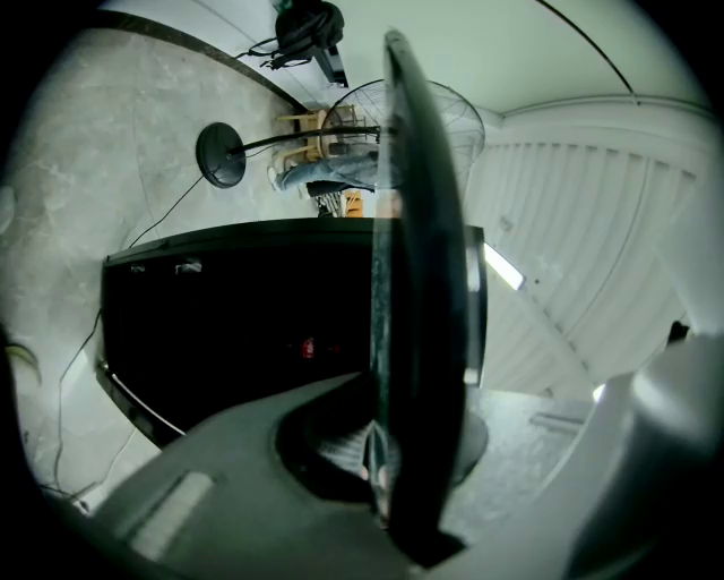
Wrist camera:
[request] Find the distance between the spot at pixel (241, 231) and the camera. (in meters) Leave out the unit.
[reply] 0.198
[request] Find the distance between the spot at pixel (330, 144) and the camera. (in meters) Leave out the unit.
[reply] 1.476
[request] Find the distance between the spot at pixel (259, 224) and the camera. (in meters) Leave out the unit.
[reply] 0.198
